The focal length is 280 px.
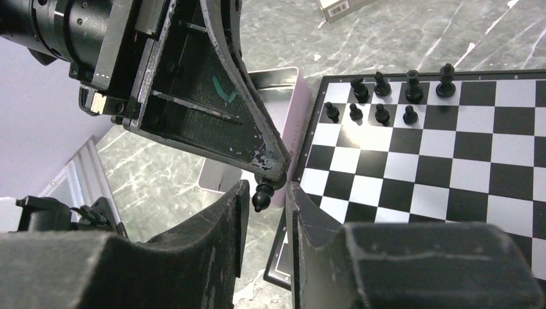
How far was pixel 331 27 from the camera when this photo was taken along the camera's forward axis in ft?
1.514

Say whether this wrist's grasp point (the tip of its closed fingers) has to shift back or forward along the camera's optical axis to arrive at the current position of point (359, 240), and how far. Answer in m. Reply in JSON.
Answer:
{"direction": "back", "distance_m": 0.116}

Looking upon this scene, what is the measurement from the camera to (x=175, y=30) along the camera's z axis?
14.1 centimetres

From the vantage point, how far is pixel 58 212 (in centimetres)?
38.9

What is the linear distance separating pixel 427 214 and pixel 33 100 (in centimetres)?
70.9

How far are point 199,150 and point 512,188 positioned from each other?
0.913 feet

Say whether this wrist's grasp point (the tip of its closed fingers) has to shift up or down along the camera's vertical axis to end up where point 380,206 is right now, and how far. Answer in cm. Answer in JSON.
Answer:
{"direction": "down", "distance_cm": 3.8}

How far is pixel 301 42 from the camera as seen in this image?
1.570 feet

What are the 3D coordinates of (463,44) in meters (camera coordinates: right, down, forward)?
(0.233, -0.136, 0.347)

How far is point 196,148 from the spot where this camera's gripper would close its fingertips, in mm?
43

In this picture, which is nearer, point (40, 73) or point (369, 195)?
point (369, 195)

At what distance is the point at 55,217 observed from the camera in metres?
0.383

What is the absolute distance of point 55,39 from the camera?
155mm

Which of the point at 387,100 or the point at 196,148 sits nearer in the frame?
the point at 196,148

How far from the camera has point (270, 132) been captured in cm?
15.0

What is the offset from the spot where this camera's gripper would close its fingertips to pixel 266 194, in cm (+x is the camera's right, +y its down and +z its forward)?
(0.0, 0.3, -0.4)

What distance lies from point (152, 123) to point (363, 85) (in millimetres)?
280

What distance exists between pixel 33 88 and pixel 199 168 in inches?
15.10

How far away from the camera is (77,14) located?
14.6 centimetres

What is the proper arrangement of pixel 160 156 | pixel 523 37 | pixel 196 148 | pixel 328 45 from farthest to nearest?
pixel 160 156 → pixel 328 45 → pixel 523 37 → pixel 196 148

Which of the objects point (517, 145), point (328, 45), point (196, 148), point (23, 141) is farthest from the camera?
point (23, 141)

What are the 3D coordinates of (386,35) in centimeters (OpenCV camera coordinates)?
(15.8, -17.2, 40.5)

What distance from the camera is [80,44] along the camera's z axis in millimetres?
152

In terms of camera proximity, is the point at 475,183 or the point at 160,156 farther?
the point at 160,156

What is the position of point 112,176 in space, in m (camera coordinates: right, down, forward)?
(-0.335, 0.048, 0.561)

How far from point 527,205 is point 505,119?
0.087 metres

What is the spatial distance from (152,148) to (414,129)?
0.457m
